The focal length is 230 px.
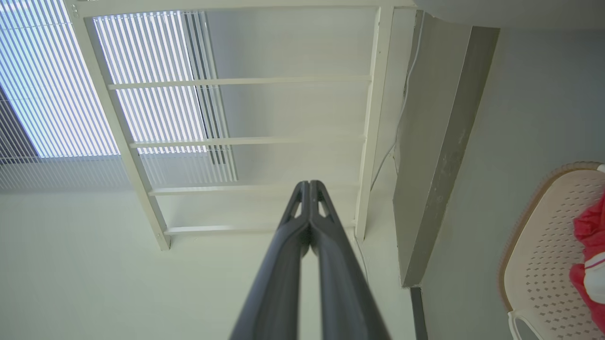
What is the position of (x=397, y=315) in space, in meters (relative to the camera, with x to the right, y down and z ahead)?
(0.380, 0.584, 0.913)

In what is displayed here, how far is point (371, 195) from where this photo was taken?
103.5cm

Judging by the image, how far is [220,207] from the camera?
3.342 feet

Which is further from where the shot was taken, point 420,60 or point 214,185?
point 214,185

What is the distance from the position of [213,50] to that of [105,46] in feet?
1.078

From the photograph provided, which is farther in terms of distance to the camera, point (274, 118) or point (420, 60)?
point (274, 118)

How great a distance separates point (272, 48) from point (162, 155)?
67.6cm

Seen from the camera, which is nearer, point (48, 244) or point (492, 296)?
point (492, 296)

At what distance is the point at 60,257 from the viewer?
0.972 meters

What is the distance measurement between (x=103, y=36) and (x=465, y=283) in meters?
1.327

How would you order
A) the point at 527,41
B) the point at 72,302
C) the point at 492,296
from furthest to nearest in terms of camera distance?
the point at 72,302, the point at 492,296, the point at 527,41

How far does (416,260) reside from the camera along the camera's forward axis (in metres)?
0.870

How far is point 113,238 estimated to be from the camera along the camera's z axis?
1001 millimetres

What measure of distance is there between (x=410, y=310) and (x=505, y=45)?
95.2 centimetres

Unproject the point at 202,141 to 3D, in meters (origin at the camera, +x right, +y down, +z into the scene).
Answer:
(-0.340, -0.097, 0.787)

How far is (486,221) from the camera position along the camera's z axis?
0.588 meters

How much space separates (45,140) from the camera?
1046mm

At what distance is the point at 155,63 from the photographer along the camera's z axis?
75.0 centimetres

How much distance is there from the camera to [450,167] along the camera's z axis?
677 mm

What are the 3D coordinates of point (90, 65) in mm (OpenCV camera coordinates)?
(-617, -306, 645)

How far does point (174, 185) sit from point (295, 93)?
0.724 m

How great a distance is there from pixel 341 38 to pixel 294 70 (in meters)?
0.191

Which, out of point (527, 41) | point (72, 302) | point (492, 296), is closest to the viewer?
point (527, 41)
